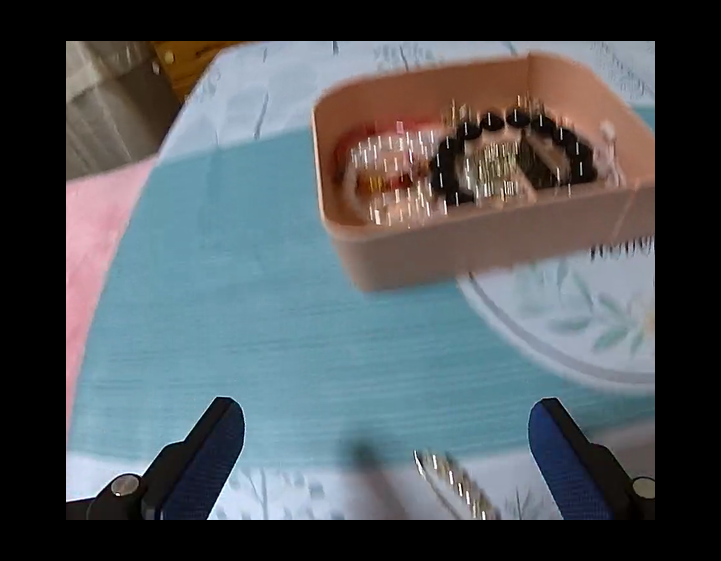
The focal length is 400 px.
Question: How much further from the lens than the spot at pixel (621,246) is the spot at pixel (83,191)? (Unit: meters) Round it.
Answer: 0.36 metres

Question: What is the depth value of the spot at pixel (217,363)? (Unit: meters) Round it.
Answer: 0.19 metres

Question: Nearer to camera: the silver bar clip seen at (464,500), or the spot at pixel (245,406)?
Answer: The silver bar clip seen at (464,500)

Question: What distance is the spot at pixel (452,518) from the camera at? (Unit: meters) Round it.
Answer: 0.13 metres

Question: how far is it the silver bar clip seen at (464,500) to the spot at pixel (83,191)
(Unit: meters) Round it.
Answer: 0.69 metres

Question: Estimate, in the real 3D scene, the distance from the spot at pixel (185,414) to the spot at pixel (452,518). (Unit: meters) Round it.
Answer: 0.13 metres

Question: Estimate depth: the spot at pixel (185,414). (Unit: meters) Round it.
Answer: 0.18 metres

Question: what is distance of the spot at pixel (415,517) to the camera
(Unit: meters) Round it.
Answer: 0.14 metres

